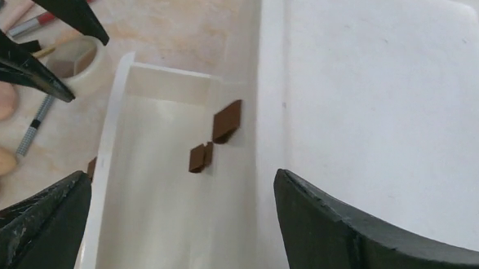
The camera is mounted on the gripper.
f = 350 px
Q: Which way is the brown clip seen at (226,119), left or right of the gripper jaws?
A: That's right.
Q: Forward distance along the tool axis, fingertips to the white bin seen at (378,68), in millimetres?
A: Roughly 103 millimeters ahead of the tips.
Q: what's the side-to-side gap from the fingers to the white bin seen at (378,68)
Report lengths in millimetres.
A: Best guess: 130 millimeters right.
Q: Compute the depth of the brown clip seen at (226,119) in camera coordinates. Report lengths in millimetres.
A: I'd estimate 242 millimeters.
